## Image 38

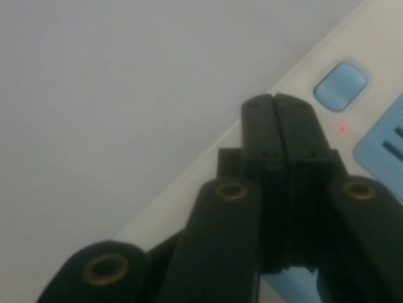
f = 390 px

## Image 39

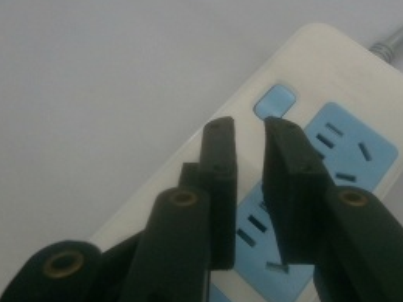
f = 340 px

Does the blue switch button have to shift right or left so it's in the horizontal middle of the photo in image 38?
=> left
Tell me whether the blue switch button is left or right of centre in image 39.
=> right
